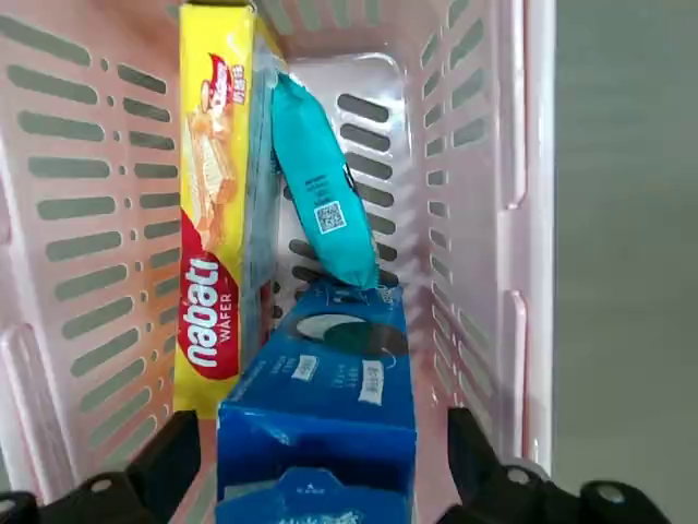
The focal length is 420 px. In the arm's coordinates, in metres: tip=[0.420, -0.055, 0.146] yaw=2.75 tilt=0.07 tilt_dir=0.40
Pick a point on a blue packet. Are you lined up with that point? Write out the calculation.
Blue packet: at (321, 403)
Spot straight below the gripper: (327, 411)
Error right in the image ≈ 0.001 m
Error up in the image ≈ 0.017 m
Image right, in the arm's axes = (cos(yaw), sin(yaw)) = (cos(2.75), sin(2.75)) = (-0.924, 0.382)
Image up, in the arm's axes = (-sin(yaw), cos(yaw)) = (-0.382, -0.924)
Move = error right × image right + error up × image up = 0.001 × (-0.924, 0.382) + 0.017 × (-0.382, -0.924) = (-0.007, -0.015) m
Target = tip + move = (0.420, -0.055) + (-0.007, -0.015) = (0.413, -0.070) m
Length of the move = √((-0.007)² + (-0.015)²) = 0.017 m
Lined up (within 0.02 m)? 0.017 < 0.02, so yes
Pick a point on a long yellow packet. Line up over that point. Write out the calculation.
Long yellow packet: at (214, 198)
Spot straight below the gripper: (327, 411)
Error right in the image ≈ -0.055 m
Error up in the image ≈ 0.078 m
Image right, in the arm's axes = (cos(yaw), sin(yaw)) = (cos(2.75), sin(2.75)) = (-0.924, 0.382)
Image up, in the arm's axes = (-sin(yaw), cos(yaw)) = (-0.382, -0.924)
Move = error right × image right + error up × image up = -0.055 × (-0.924, 0.382) + 0.078 × (-0.382, -0.924) = (0.021, -0.093) m
Target = tip + move = (0.420, -0.055) + (0.021, -0.093) = (0.441, -0.148) m
Length of the move = √(0.021² + (-0.093)²) = 0.095 m
Lined up before moving (within 0.02 m)? 0.095 ≥ 0.02, so no
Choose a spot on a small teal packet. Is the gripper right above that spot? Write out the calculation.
Small teal packet: at (321, 206)
Spot straight below the gripper: (327, 411)
Error right in the image ≈ -0.012 m
Error up in the image ≈ 0.072 m
Image right, in the arm's axes = (cos(yaw), sin(yaw)) = (cos(2.75), sin(2.75)) = (-0.924, 0.382)
Image up, in the arm's axes = (-sin(yaw), cos(yaw)) = (-0.382, -0.924)
Move = error right × image right + error up × image up = -0.012 × (-0.924, 0.382) + 0.072 × (-0.382, -0.924) = (-0.016, -0.071) m
Target = tip + move = (0.420, -0.055) + (-0.016, -0.071) = (0.404, -0.126) m
Length of the move = √((-0.016)² + (-0.071)²) = 0.073 m
Lined up (within 0.02 m)? 0.073 ≥ 0.02, so no
